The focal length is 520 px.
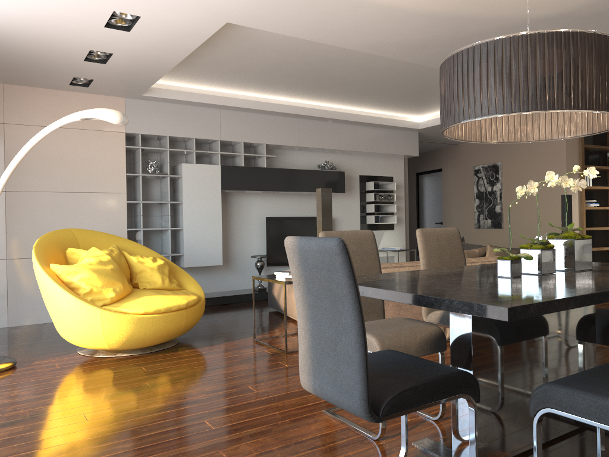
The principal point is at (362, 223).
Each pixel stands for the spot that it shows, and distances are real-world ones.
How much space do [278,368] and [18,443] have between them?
5.20 feet

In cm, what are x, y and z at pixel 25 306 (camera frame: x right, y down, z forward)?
(-351, 87, 545)

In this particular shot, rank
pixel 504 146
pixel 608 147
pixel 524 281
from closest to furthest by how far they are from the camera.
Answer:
pixel 524 281, pixel 608 147, pixel 504 146

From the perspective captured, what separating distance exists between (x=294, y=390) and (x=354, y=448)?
0.92 metres

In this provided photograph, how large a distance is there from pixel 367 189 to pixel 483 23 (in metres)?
4.71

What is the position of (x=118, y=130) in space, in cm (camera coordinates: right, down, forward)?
(-279, -106, 599)

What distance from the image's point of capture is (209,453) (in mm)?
2315

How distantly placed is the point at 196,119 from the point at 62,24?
2700 mm

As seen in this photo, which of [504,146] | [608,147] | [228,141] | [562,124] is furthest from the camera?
[504,146]

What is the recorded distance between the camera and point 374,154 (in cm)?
839

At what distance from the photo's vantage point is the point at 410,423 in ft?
8.55

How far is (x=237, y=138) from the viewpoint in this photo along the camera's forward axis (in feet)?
22.5

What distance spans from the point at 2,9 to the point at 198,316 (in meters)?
2.68

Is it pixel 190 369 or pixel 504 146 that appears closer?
pixel 190 369

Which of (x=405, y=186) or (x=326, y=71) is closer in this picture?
(x=326, y=71)

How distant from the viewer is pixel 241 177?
271 inches

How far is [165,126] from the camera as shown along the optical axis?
20.7 ft

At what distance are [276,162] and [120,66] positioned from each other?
117 inches

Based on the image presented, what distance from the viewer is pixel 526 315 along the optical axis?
1524 mm

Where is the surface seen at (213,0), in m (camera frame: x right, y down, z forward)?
(-0.98, -1.48, 3.48)

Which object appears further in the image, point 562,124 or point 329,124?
point 329,124

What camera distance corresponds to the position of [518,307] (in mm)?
1503

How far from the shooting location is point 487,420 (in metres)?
2.11
